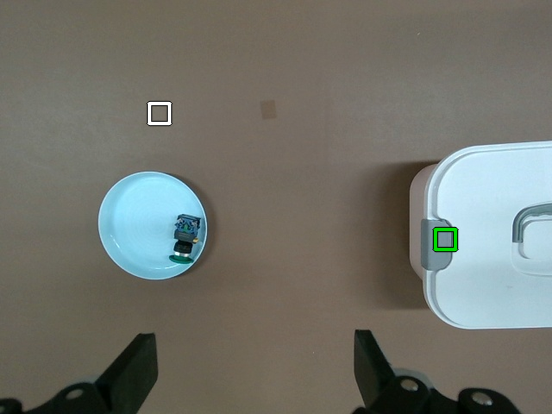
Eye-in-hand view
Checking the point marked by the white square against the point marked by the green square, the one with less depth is the point marked by the green square.
